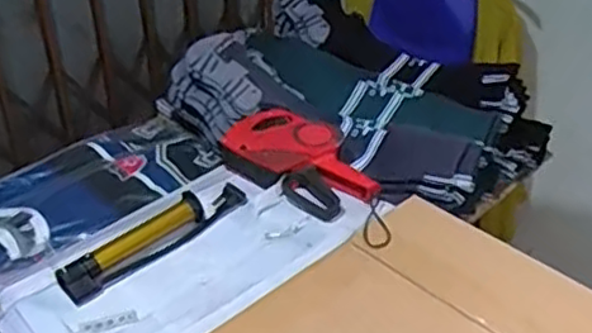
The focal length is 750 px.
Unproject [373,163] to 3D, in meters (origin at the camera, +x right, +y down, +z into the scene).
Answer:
(0.111, -0.004, 1.078)

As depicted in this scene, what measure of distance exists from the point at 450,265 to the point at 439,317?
8.0cm

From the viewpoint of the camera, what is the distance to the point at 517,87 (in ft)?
3.948

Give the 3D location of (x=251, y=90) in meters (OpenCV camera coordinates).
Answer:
(-0.068, -0.118, 1.161)

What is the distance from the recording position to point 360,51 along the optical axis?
148.7 centimetres

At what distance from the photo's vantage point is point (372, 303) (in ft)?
2.694

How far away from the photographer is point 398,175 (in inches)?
41.34

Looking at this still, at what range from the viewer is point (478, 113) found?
3.819 feet

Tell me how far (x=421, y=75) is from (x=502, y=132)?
18.5cm

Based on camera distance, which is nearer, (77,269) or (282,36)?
(77,269)

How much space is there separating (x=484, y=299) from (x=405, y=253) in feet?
0.358

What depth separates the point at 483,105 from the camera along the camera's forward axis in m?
1.161

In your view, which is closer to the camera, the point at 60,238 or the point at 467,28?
the point at 60,238

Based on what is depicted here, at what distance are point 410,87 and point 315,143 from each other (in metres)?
0.290

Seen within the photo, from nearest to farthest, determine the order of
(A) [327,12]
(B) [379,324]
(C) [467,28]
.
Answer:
(B) [379,324]
(A) [327,12]
(C) [467,28]

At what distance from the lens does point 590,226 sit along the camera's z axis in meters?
1.886

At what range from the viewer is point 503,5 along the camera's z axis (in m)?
1.621

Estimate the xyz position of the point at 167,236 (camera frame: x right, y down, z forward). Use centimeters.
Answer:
(-15.6, 8.4, 93.2)

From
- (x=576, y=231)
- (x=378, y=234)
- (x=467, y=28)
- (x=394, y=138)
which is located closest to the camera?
(x=378, y=234)

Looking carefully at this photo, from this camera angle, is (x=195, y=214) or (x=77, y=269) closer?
(x=77, y=269)

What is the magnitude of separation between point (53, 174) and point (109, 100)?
128.6 centimetres

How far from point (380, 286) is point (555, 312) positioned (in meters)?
0.184

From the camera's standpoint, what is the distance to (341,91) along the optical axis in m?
1.228
